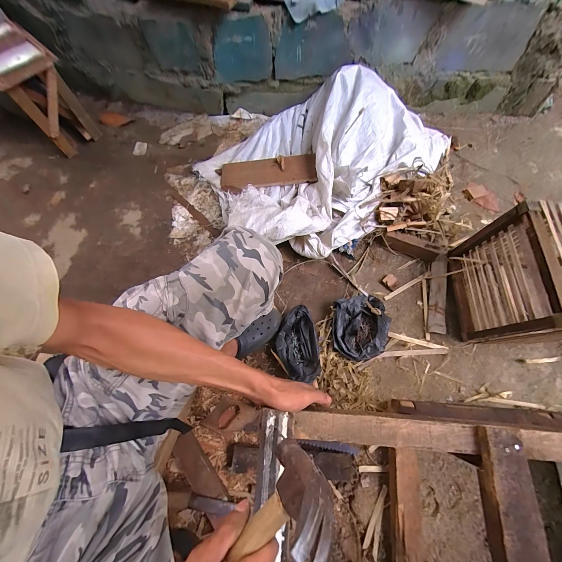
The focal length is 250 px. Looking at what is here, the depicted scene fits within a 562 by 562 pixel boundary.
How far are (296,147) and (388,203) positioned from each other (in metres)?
0.43

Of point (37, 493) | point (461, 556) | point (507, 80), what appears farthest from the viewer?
point (507, 80)

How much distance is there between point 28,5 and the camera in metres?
0.90

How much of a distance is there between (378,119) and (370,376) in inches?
35.66

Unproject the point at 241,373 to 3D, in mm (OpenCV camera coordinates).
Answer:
(-59, 139, 376)

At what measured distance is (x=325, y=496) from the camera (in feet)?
0.79

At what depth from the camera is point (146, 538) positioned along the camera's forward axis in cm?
36.9

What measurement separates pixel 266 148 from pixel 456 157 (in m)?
0.79

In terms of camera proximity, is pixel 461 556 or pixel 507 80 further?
pixel 507 80

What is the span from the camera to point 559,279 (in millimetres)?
544

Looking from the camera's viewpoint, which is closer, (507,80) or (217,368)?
(217,368)

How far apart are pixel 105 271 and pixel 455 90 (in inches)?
63.38

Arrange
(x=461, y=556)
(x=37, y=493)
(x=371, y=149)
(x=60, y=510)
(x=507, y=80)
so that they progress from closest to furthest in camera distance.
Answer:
(x=37, y=493) → (x=60, y=510) → (x=461, y=556) → (x=371, y=149) → (x=507, y=80)

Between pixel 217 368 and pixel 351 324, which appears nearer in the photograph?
pixel 217 368

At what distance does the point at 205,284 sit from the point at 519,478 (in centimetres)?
52.3

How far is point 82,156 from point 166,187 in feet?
1.36

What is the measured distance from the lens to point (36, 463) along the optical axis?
242 mm

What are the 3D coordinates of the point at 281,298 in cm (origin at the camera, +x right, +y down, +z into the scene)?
(0.2, 5.9, 84.3)

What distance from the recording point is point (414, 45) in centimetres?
96.8

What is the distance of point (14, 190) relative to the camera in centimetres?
107.2

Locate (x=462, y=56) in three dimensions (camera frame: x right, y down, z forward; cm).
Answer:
(71.9, -88.9, 99.6)

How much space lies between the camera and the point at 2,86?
0.79 meters

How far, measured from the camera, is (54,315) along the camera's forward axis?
0.26 meters
